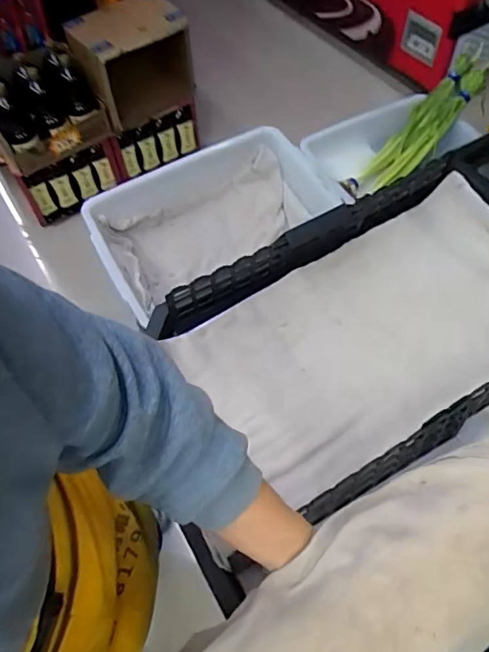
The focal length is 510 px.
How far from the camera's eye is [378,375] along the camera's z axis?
2.700ft

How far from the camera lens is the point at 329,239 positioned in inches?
35.96

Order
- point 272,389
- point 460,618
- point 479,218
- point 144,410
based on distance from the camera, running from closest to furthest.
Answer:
point 144,410, point 460,618, point 272,389, point 479,218

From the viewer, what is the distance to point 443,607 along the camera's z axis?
17.50 inches

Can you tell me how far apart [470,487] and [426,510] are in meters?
0.054

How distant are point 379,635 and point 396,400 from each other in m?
0.404

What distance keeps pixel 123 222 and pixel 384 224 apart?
56.9cm

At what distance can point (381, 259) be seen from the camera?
0.930 metres

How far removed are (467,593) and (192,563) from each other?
83.1 cm

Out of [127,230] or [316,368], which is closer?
[316,368]

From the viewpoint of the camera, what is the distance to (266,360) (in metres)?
0.841

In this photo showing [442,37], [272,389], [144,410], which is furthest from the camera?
[442,37]

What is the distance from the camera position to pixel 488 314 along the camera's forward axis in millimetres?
857

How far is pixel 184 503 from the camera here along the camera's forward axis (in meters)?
0.423

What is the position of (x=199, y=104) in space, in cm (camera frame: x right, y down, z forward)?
(-22.3, -108.5, 249.1)

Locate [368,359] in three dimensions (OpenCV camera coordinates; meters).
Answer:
(0.204, 0.055, 0.840)

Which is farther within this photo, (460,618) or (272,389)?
(272,389)

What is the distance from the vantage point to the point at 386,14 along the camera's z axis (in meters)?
2.233

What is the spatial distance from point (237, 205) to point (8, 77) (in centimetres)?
100.4

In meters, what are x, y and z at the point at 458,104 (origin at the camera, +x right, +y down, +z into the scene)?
(0.517, -0.535, 1.249)

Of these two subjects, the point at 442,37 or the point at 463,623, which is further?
the point at 442,37

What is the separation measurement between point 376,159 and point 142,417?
110.2cm

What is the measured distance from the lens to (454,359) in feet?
2.664
